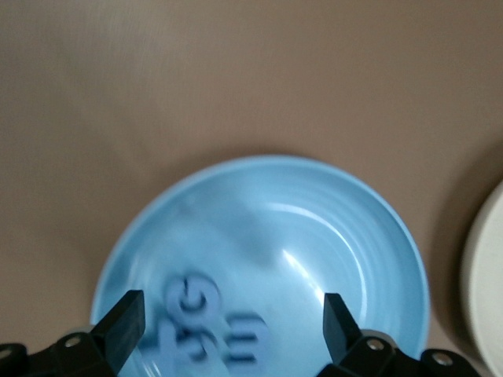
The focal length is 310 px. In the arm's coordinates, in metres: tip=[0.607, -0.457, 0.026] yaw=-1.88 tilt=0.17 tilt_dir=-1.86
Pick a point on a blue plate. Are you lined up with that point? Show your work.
Blue plate: at (234, 255)
Going straight down, the gripper lands at: (229, 287)
Gap right in the image: about 0.003 m
Gap up in the image: about 0.021 m
Image right, in the arm's axes = (cos(yaw), sin(yaw)) = (cos(-1.88), sin(-1.88)) = (-0.304, -0.953)
Image up, in the arm's axes = (-sin(yaw), cos(yaw)) = (0.953, -0.304)
Move = gap right * image right + gap up * image up = 0.003 * (-0.304, -0.953) + 0.021 * (0.953, -0.304) = (0.019, -0.009) m
Target = tip + move = (0.607, -0.457) + (0.019, -0.009) = (0.626, -0.466) m
Distance to move = sqrt(0.019^2 + (-0.009)^2) = 0.021 m
Lined up (within 0.02 m)? 0.021 >= 0.02, so no
